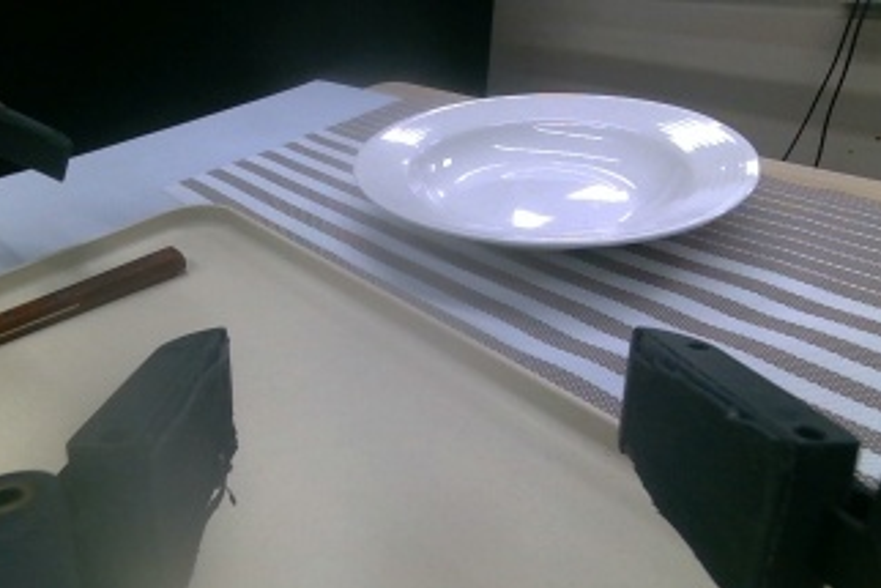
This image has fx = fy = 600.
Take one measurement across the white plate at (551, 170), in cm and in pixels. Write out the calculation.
True size ≈ 20.1 cm
Edge pixels: (357, 170), (756, 170)
Size in pixels = 756 - 357 = 399 px
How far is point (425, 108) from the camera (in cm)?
52.0
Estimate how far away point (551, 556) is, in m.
0.17
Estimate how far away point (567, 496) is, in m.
0.18
